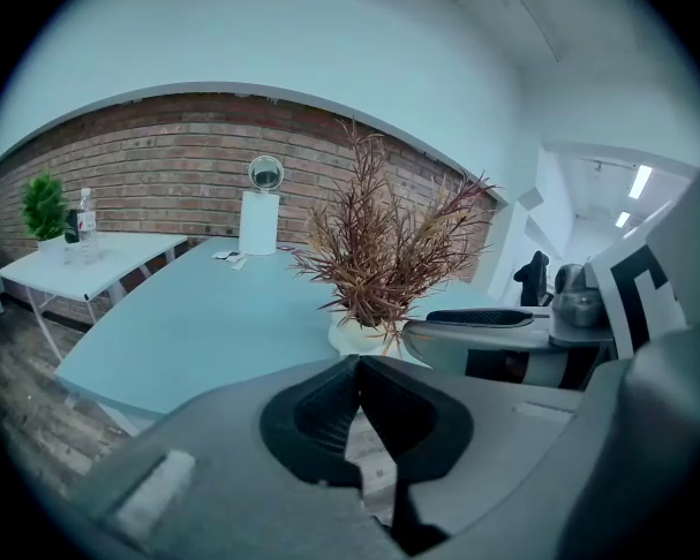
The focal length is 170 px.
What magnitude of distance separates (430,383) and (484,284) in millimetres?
1890

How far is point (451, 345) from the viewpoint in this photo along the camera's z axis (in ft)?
0.27

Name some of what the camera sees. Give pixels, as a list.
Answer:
- plant (383,250)

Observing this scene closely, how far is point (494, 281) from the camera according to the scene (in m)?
1.40

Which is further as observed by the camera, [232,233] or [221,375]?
[232,233]

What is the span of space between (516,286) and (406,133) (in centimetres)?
272.8

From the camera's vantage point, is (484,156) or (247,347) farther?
(484,156)

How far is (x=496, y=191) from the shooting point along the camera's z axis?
1.04 m

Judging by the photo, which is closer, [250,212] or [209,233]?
[250,212]

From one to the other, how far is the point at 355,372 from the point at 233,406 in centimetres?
6.7

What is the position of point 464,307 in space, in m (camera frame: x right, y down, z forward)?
(0.352, 0.087, 0.477)

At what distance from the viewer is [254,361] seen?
203 millimetres

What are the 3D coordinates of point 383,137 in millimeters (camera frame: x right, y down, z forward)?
(175, -762, 758)

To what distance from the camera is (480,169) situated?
903 millimetres

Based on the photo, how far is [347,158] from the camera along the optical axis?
0.75 meters

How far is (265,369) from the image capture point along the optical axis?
0.646 ft

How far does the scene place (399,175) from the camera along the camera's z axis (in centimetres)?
87.8

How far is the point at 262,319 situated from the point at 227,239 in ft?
2.01
